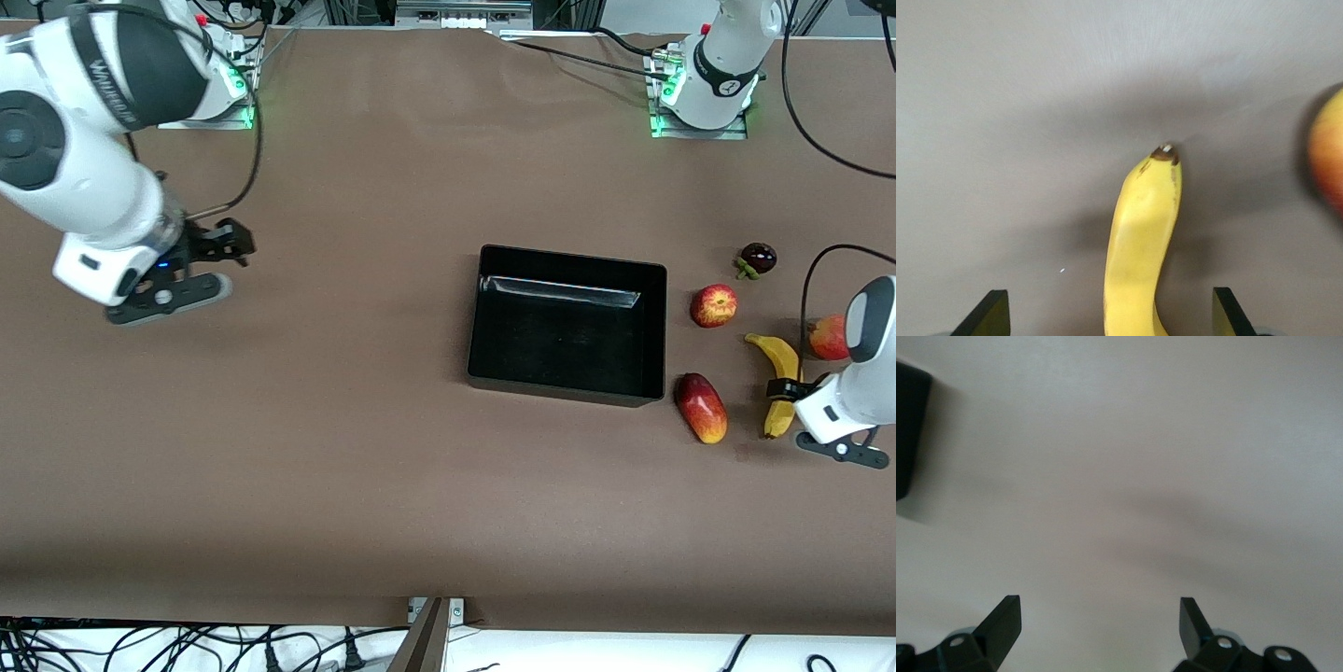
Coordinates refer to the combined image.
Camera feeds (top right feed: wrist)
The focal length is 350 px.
At what distance from the camera does the banana seen at (x=1141, y=251) appear?
Answer: 19.4 cm
depth from camera for the spot at (x=1070, y=204)
Answer: 22.7 cm
Please give distance of the banana seen at (x=1141, y=251) from the spot at (x=1300, y=296).
Answer: 12.0 cm
